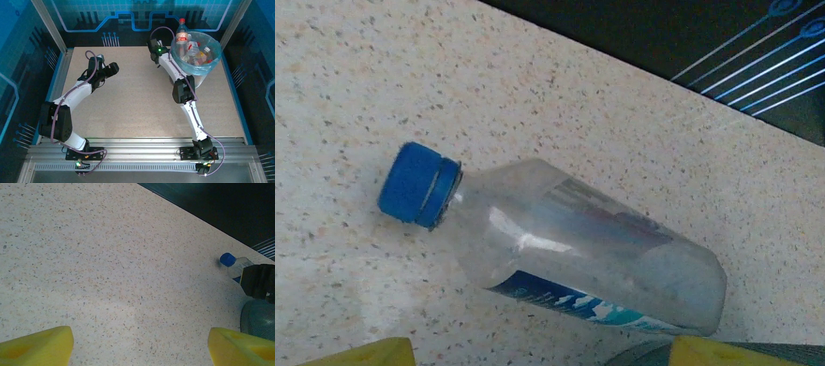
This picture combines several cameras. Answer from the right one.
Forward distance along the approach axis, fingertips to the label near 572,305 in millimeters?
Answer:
52 mm along the approach axis.
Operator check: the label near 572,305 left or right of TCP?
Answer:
The label near 572,305? right.
